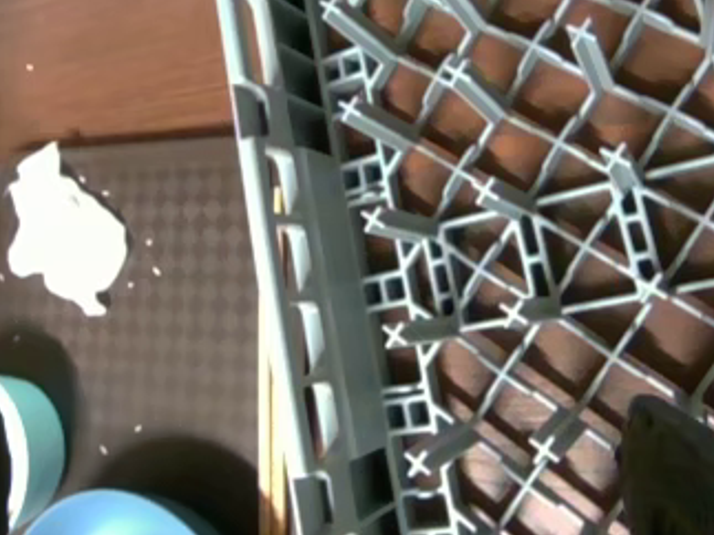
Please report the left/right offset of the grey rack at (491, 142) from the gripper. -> Right by 9.0 cm.
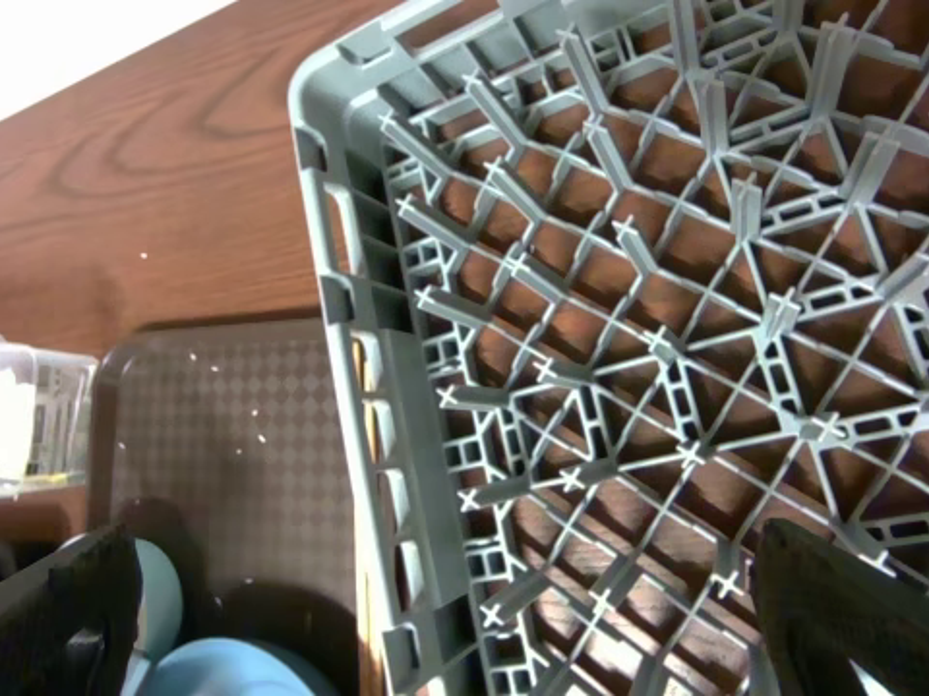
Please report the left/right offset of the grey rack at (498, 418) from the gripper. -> Right by 2.7 cm.
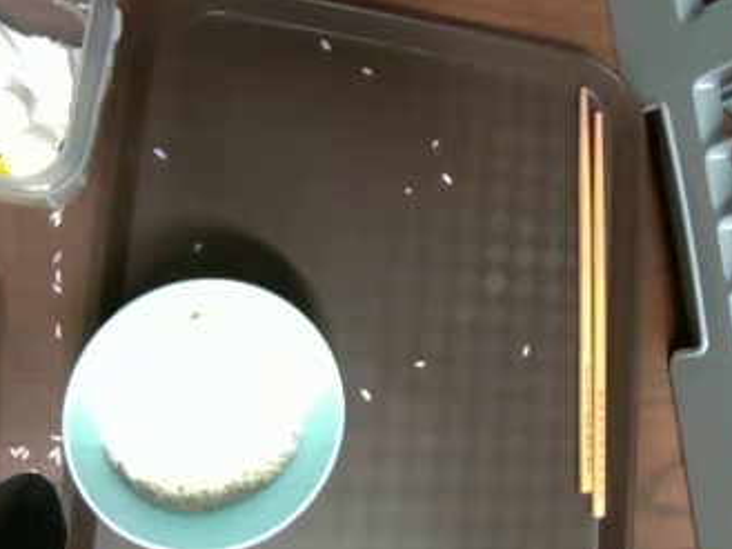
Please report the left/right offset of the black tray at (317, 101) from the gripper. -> Left by 5.0 cm.
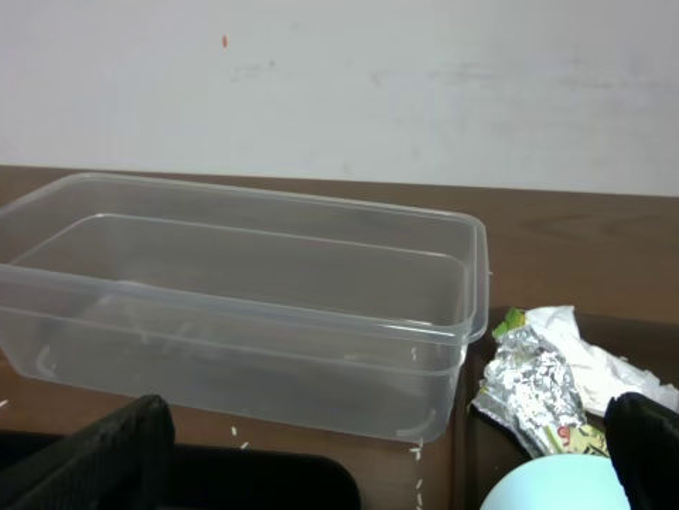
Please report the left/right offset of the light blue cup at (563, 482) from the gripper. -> Right by 8.3 cm.
